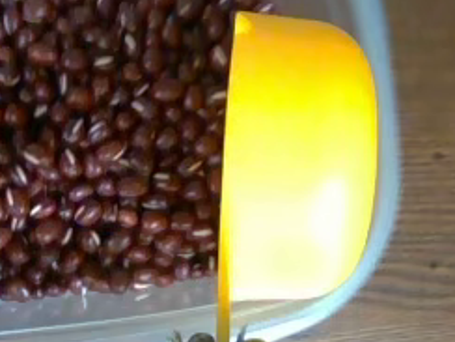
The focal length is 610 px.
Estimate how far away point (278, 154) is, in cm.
10.6
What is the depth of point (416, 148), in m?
0.24
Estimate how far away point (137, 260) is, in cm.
16.4
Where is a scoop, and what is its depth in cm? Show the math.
Position in the image: (301, 120)
Endpoints: (293, 297), (306, 21)
Apparent size = √((306 − 293)² + (297 − 21)²) = 276 px
True size ≈ 5.1 cm
Distance = focal length × true size / apparent size = 610 × 5.1 / 276 = 11.3 cm
